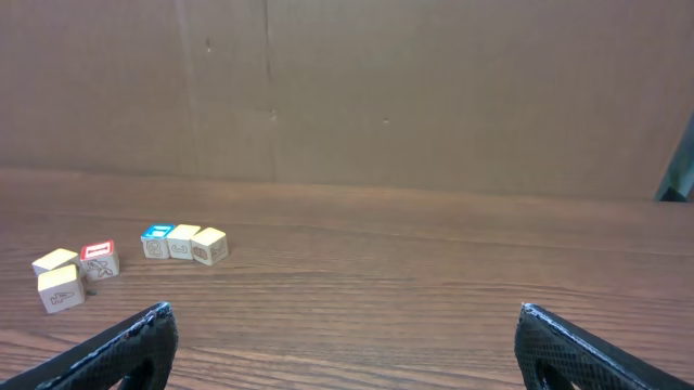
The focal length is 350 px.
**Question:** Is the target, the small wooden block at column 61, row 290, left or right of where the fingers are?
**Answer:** left

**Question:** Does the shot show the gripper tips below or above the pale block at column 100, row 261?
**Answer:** below

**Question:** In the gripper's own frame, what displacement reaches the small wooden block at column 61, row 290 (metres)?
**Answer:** left: 0.278, then down: 0.157, then forward: 0.196

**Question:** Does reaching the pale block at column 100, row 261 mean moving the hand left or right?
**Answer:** left

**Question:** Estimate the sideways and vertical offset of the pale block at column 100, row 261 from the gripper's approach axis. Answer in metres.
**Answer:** left: 0.269, then down: 0.156

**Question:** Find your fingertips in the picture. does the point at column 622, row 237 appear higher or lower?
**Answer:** higher

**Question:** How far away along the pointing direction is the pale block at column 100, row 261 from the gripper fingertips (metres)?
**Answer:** 0.243

